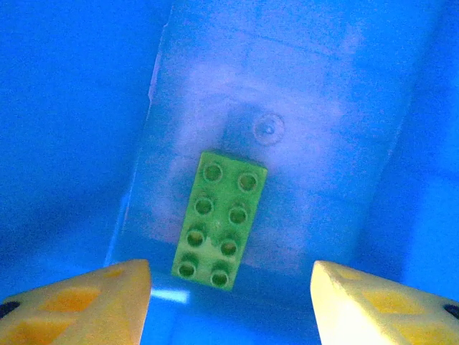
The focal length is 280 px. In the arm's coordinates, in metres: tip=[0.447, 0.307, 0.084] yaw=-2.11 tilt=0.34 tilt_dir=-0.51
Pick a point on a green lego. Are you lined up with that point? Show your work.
Green lego: at (219, 229)
Where the gripper would land: (232, 235)
Gap right in the picture ~ -0.006 m
Gap up in the picture ~ 0.002 m
Picture right, in the arm's axes = (cos(yaw), sin(yaw)) = (cos(-2.11), sin(-2.11)) = (-0.513, -0.858)
Picture up, in the arm's axes = (-sin(yaw), cos(yaw)) = (0.858, -0.513)
Move = gap right * picture right + gap up * picture up = -0.006 * (-0.513, -0.858) + 0.002 * (0.858, -0.513) = (0.005, 0.004) m
New position = tip + move = (0.447, 0.307) + (0.005, 0.004) = (0.452, 0.311) m
Length of the move = sqrt(0.005**2 + 0.004**2) = 0.006 m
Lined up (within 0.02 m)? 0.006 < 0.02, so yes
